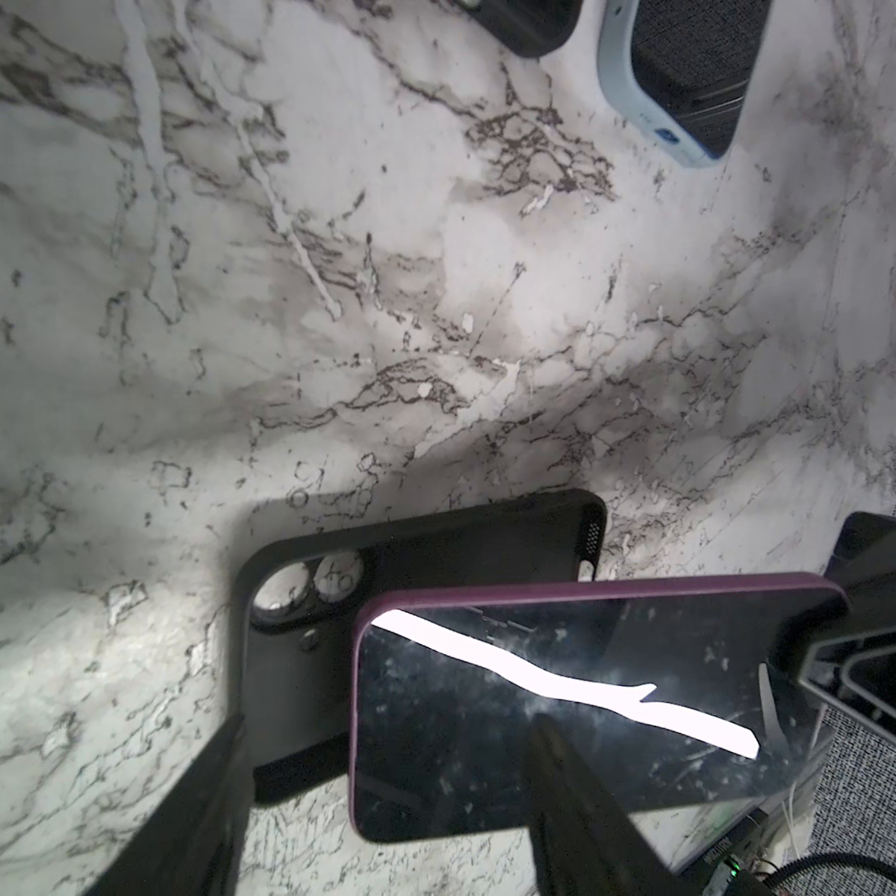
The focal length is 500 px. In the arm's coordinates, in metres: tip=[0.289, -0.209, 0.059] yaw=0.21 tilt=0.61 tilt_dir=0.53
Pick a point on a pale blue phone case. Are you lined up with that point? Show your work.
Pale blue phone case: at (615, 101)
Spot straight below the gripper: (268, 611)
Error right in the picture ~ 0.124 m
Error up in the picture ~ 0.133 m
Picture right, in the arm's axes = (cos(yaw), sin(yaw)) = (cos(0.21), sin(0.21)) = (0.978, 0.208)
Picture up, in the arm's axes = (-sin(yaw), cos(yaw)) = (-0.208, 0.978)
Move = error right * picture right + error up * picture up = 0.124 * (0.978, 0.208) + 0.133 * (-0.208, 0.978) = (0.094, 0.156) m
Goal = tip + move = (0.289, -0.209) + (0.094, 0.156) = (0.383, -0.053) m
Length of the move = sqrt(0.094**2 + 0.156**2) = 0.182 m
Lined up (within 0.02 m)? 0.182 >= 0.02, so no
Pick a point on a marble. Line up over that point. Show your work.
Marble: at (408, 449)
Spot straight below the gripper: (268, 611)
Error right in the picture ~ 0.046 m
Error up in the picture ~ 0.035 m
Picture right, in the arm's axes = (cos(yaw), sin(yaw)) = (cos(0.21), sin(0.21)) = (0.978, 0.208)
Picture up, in the arm's axes = (-sin(yaw), cos(yaw)) = (-0.208, 0.978)
Move = error right * picture right + error up * picture up = 0.046 * (0.978, 0.208) + 0.035 * (-0.208, 0.978) = (0.038, 0.044) m
Goal = tip + move = (0.289, -0.209) + (0.038, 0.044) = (0.327, -0.165) m
Length of the move = sqrt(0.038**2 + 0.044**2) = 0.058 m
Lined up to begin with (within 0.02 m)? 0.058 >= 0.02, so no
